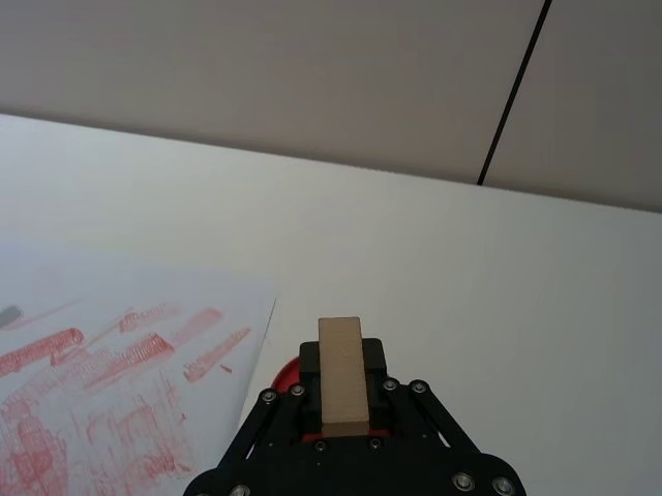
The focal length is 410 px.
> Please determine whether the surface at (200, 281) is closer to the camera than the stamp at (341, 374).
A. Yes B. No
B.
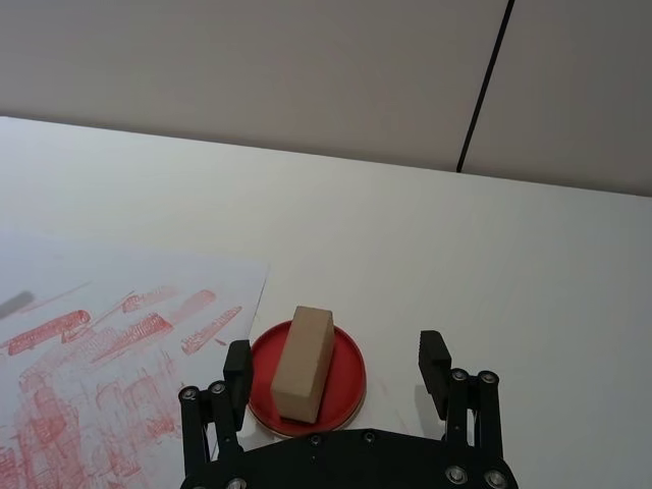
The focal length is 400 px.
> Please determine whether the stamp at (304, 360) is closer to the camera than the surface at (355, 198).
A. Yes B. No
A.
